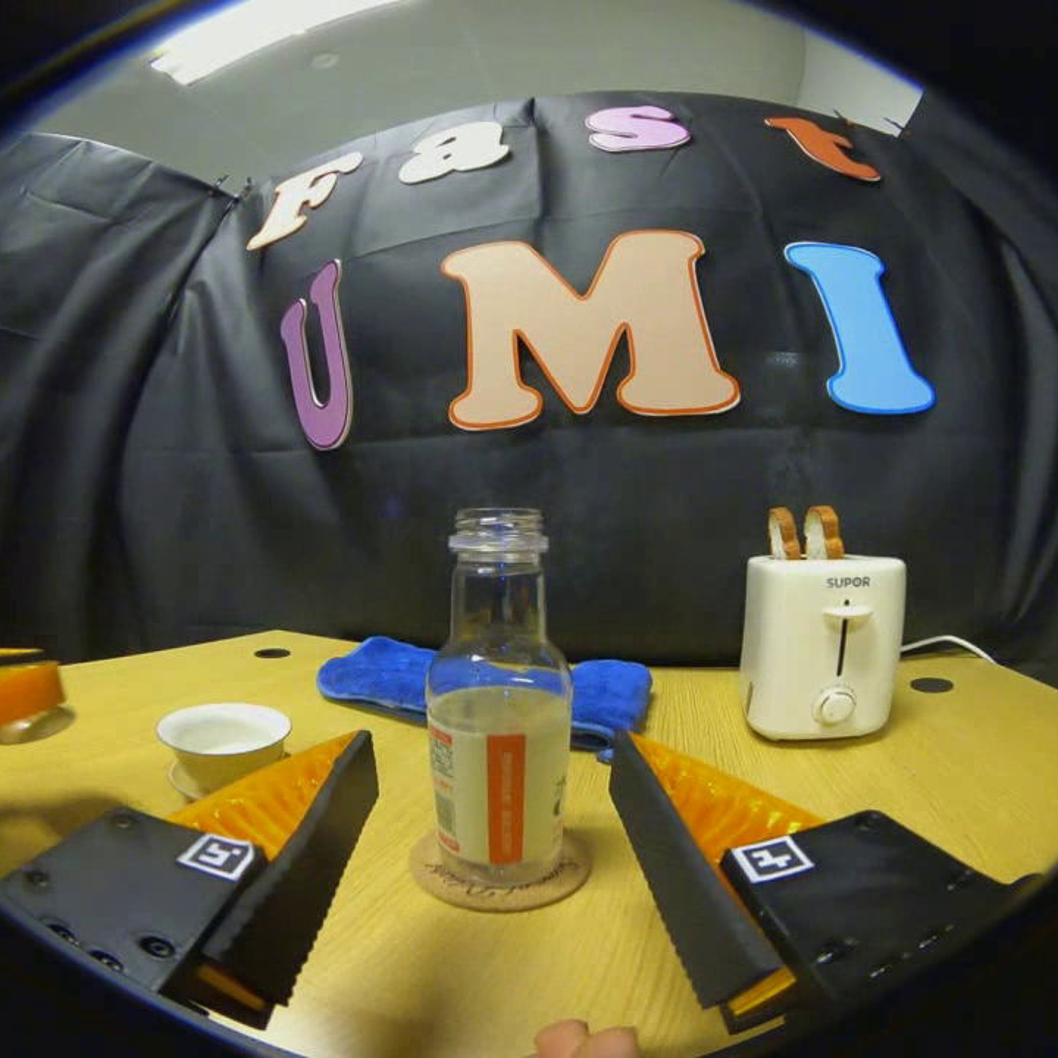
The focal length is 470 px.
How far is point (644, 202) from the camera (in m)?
0.55
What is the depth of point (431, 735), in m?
0.20
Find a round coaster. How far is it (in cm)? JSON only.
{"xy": [559, 883], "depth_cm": 19.6}
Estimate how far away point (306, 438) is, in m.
0.78
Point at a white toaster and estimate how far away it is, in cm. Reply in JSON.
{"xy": [820, 648], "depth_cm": 31.2}
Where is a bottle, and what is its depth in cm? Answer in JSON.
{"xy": [500, 688], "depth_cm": 18.8}
